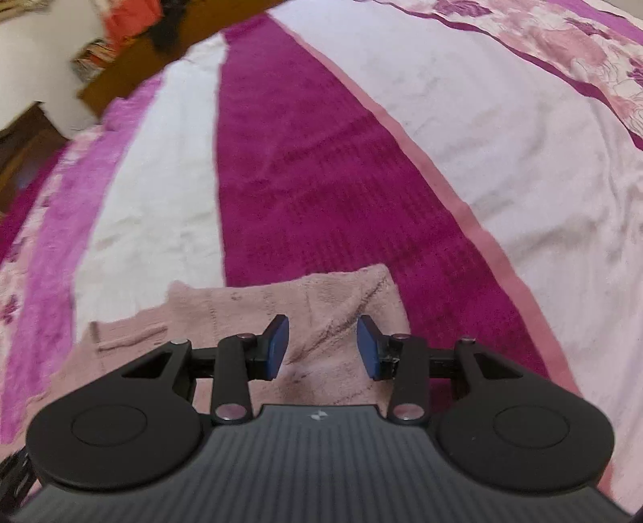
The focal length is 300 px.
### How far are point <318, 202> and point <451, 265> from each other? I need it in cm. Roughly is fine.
Around 12 cm

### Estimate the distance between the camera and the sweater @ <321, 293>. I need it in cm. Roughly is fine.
Around 20 cm

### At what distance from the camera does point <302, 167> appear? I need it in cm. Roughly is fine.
Around 27 cm

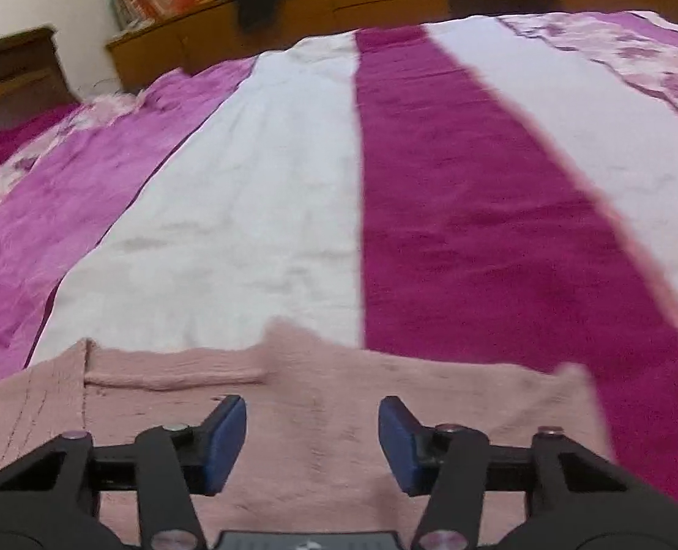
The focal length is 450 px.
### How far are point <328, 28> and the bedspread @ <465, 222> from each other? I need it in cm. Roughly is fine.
Around 196 cm

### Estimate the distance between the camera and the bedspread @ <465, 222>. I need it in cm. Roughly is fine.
Around 32 cm

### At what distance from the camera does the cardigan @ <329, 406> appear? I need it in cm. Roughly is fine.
Around 21 cm

